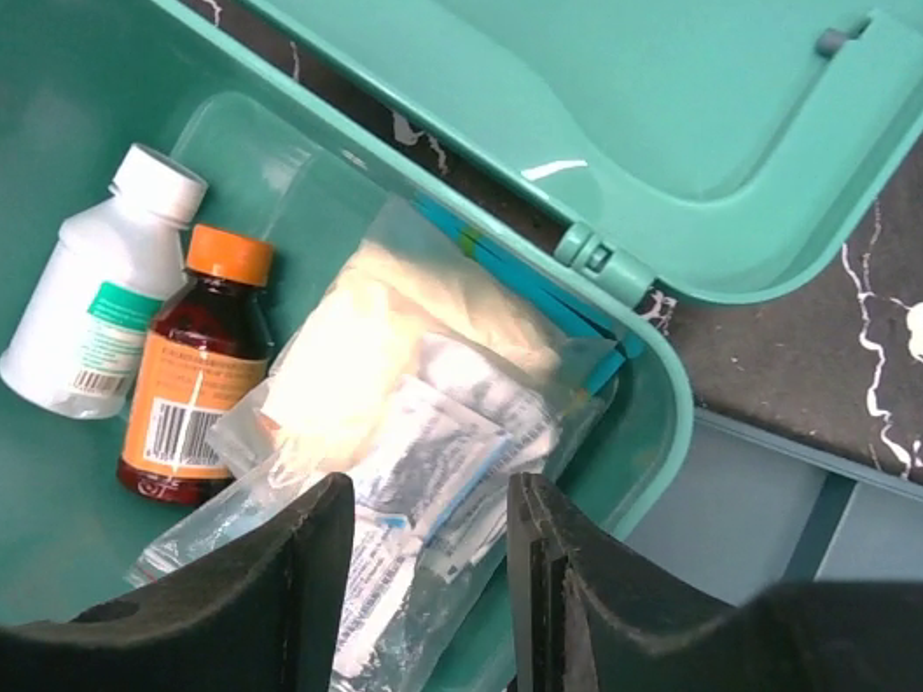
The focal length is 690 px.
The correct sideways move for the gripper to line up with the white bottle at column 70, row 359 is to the left.
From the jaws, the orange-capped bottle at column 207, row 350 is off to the left as seen in the photo.
